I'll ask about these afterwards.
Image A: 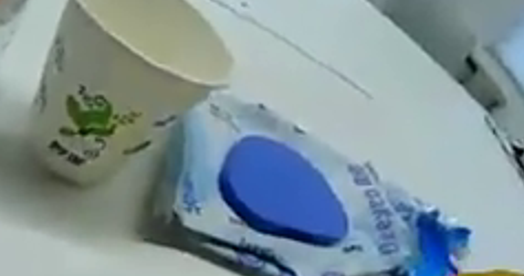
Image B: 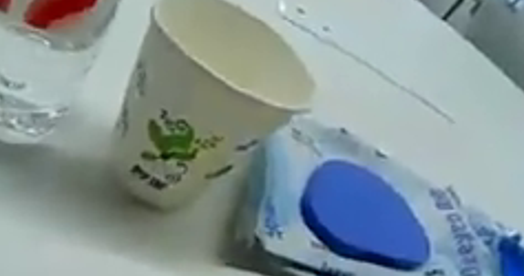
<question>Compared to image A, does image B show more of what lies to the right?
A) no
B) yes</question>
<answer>A</answer>
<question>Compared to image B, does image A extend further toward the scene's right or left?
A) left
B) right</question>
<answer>B</answer>
